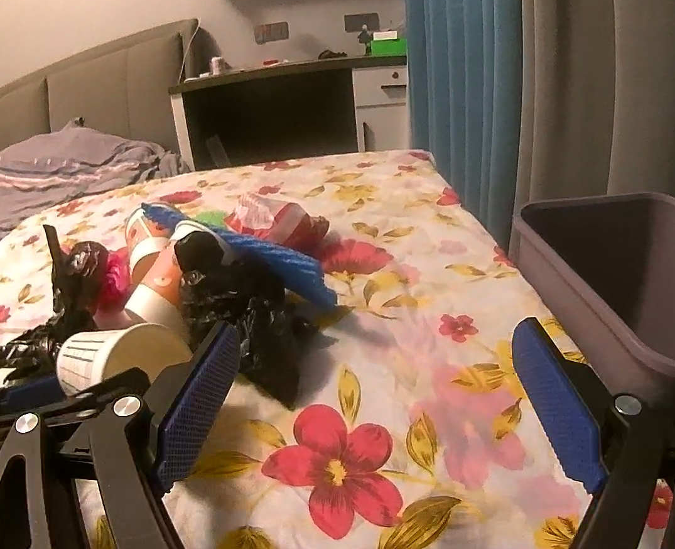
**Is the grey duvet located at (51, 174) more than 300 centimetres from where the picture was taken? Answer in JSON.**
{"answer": false}

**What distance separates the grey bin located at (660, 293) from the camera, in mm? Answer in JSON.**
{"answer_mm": 348}

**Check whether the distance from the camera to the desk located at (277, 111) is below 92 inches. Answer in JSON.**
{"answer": true}

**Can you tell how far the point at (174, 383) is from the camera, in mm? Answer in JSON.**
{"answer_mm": 88}

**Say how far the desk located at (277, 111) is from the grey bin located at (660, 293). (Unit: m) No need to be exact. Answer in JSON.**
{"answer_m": 1.55}

